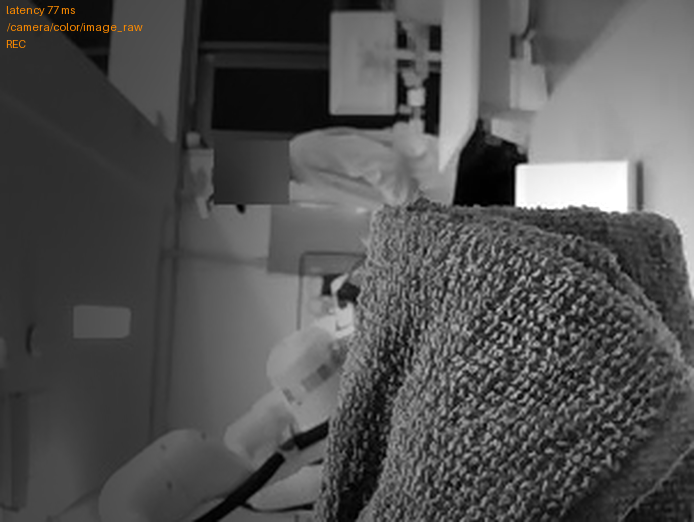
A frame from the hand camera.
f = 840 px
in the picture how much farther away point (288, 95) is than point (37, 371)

It's 2.21 metres deeper.

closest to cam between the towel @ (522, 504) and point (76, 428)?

The towel @ (522, 504) is nearer the lens.

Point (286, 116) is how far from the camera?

It's 5.89 metres away.

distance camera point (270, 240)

I'd say 5.59 metres.

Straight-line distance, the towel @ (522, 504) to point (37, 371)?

About 3.89 metres apart.

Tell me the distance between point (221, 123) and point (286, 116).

I'd say 0.46 metres.

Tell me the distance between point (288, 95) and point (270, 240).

Close to 1.09 metres.

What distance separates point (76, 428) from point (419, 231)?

About 4.36 metres.

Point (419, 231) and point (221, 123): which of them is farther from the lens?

That would be point (221, 123).

